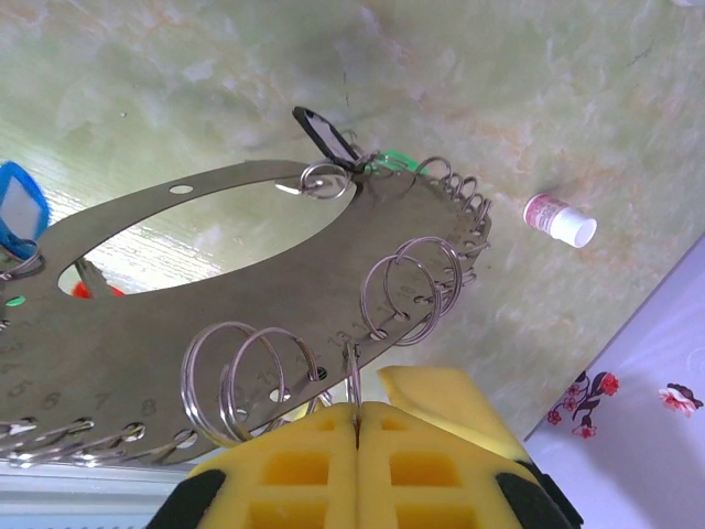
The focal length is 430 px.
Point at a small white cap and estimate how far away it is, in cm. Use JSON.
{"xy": [574, 228], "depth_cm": 33.0}
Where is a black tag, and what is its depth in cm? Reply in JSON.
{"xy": [324, 131], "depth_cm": 23.1}
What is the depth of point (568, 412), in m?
0.654
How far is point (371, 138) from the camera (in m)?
0.261
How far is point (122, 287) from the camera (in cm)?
23.1
